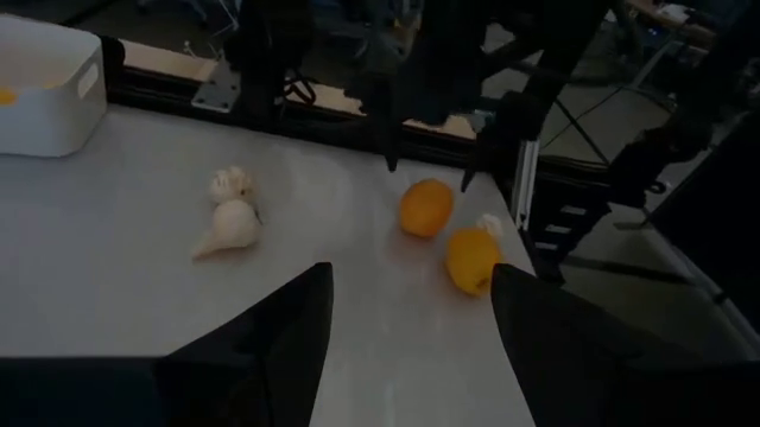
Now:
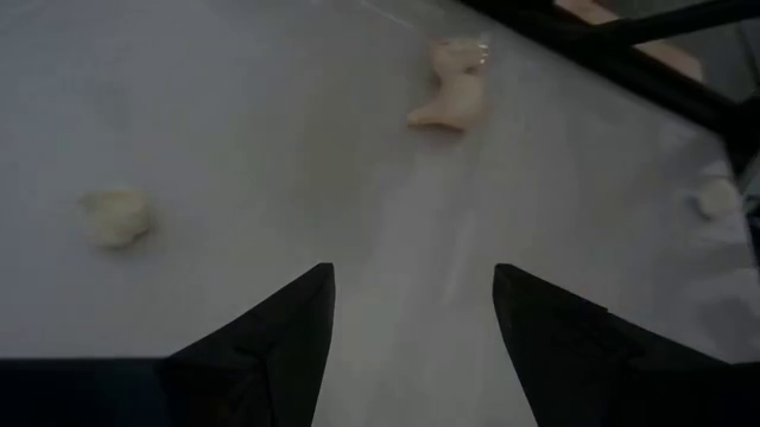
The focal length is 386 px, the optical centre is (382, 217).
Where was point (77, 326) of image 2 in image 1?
out of view
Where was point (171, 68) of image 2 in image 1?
out of view
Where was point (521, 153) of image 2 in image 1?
[314, 247]
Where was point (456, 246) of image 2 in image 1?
hidden
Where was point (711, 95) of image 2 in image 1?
[475, 144]
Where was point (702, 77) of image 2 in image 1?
[473, 134]
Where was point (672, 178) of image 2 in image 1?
[458, 222]
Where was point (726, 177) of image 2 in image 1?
[502, 205]
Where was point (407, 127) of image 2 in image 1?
[193, 261]
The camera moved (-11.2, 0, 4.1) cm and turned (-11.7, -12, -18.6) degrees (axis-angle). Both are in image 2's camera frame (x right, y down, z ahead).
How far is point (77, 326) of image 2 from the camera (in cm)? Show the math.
In image 1: out of view, so can't triangulate
Estimated depth ≈ 19.7 cm
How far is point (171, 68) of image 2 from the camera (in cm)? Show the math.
In image 1: out of view, so can't triangulate
Estimated depth ≈ 29.3 cm
